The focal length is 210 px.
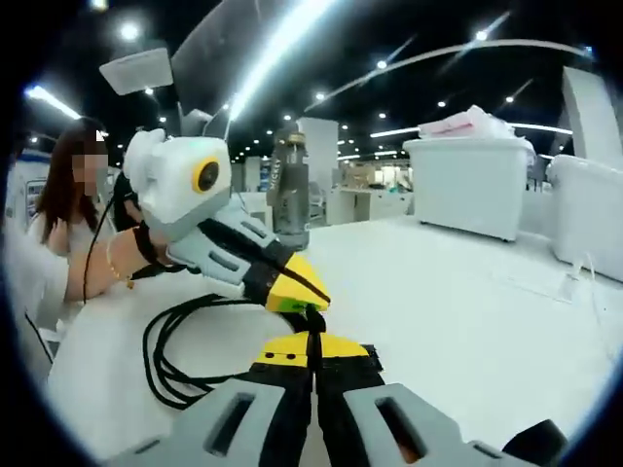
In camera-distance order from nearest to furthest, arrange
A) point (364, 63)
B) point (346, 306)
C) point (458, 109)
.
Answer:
1. point (346, 306)
2. point (364, 63)
3. point (458, 109)

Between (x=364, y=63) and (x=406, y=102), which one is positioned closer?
(x=364, y=63)

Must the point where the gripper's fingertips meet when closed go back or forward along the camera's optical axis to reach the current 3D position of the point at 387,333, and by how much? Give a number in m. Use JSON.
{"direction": "forward", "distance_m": 0.036}

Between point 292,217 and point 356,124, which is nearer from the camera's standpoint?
point 292,217

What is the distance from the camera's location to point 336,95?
365.0 cm

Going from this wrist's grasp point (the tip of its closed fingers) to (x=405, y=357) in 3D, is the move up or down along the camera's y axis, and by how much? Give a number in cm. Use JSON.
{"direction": "down", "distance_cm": 4.2}

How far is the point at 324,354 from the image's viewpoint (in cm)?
8.2

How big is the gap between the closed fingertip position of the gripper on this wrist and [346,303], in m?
0.10

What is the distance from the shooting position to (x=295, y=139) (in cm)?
34.2

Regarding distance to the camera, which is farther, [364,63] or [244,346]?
[364,63]

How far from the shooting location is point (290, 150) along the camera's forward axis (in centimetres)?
34.2

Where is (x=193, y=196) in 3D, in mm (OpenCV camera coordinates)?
(-88, -26, 120)

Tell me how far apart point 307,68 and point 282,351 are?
3862mm

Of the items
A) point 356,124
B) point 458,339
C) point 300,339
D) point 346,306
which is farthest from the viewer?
point 356,124

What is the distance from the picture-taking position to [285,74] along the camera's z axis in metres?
2.80

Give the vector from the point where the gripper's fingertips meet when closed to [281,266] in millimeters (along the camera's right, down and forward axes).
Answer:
(-43, -30, 33)

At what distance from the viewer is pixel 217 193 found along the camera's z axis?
142 millimetres

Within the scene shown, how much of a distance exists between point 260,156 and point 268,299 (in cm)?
572.7

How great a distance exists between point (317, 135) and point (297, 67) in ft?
6.96

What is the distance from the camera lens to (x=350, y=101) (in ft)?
12.74

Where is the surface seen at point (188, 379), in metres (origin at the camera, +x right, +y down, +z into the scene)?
(-0.095, 0.105, 0.096)

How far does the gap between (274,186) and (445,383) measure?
0.33 metres

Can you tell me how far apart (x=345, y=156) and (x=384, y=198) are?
301.5 centimetres

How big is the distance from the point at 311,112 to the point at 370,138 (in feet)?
5.72

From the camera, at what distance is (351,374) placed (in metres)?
0.07

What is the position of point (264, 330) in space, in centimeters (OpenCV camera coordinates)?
(-5.3, 9.0, 17.2)

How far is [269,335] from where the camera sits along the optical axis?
0.546ft
